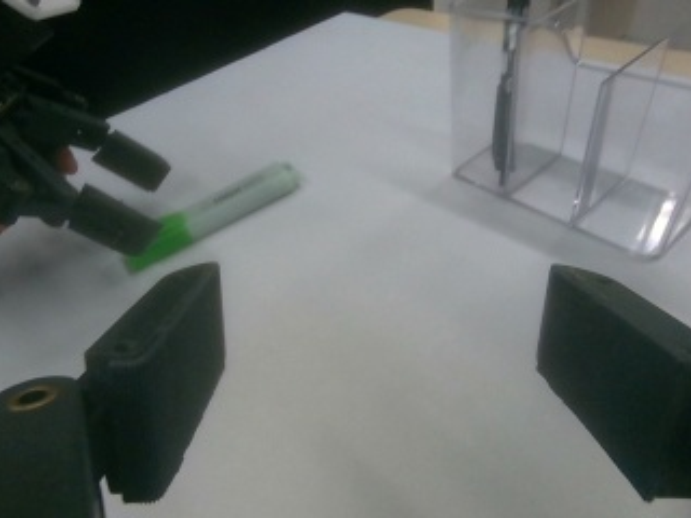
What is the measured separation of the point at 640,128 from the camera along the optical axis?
196 mm

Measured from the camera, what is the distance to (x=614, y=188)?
22.1cm

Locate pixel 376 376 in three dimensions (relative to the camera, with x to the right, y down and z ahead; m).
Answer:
(0.014, 0.051, 0.205)

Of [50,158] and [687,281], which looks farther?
[50,158]

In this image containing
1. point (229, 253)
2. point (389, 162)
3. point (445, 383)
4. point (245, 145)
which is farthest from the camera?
point (245, 145)

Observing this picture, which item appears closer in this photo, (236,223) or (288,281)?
(288,281)

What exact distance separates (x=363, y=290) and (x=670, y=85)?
154 mm

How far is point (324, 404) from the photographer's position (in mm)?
199

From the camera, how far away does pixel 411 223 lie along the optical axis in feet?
0.90

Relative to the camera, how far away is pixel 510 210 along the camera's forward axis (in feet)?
0.89

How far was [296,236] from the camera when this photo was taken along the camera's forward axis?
28.2 centimetres

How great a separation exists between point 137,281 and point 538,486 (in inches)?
9.00

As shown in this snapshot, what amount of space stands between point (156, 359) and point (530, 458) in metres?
0.15

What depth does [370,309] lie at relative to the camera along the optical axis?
0.765ft

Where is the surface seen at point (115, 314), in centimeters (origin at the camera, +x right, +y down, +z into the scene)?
(-12.7, 3.0, 25.6)

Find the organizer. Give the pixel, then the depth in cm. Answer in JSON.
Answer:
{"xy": [627, 119], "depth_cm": 19.8}

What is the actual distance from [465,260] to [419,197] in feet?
0.20

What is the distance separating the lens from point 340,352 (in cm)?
21.7
